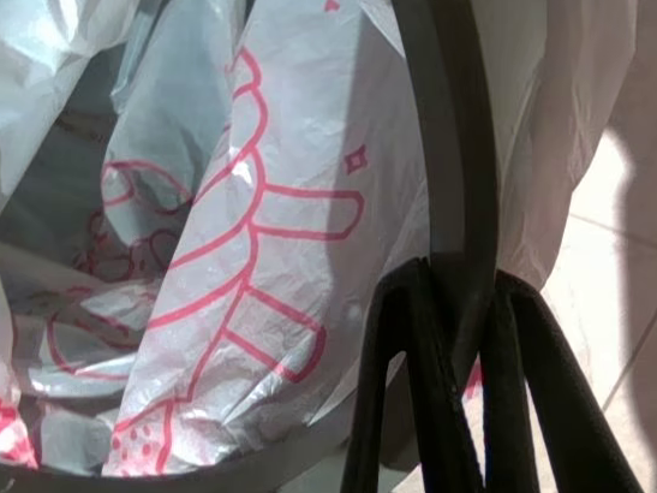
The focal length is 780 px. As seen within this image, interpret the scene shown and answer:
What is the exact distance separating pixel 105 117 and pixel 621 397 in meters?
0.334

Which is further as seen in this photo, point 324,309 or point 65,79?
point 65,79

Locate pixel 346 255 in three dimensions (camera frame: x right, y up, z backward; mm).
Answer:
(4, -2, -174)

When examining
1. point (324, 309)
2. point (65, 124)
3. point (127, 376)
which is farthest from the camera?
point (65, 124)

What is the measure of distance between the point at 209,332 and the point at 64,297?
0.064m

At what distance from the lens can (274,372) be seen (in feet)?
0.591

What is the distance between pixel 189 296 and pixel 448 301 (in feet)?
0.298

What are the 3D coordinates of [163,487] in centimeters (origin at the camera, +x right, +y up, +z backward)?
(-3.9, -5.8, -18.6)

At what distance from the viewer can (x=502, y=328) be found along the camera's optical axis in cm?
11.2

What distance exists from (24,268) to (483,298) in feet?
0.541

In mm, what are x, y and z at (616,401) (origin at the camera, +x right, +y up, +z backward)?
(172, -92, -444)

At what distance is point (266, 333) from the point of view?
182 mm

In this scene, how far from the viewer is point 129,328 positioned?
8.67 inches

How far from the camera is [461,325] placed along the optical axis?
11.6cm

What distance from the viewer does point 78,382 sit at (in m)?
0.210

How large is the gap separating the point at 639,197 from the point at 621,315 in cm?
7.2

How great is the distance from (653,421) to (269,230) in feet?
1.142

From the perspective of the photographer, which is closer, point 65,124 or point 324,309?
point 324,309

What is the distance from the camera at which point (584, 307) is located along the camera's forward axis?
0.424 metres

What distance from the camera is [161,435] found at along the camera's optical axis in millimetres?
189

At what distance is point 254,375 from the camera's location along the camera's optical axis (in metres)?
0.182

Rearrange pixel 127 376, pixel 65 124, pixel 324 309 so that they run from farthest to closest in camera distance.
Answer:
1. pixel 65 124
2. pixel 127 376
3. pixel 324 309
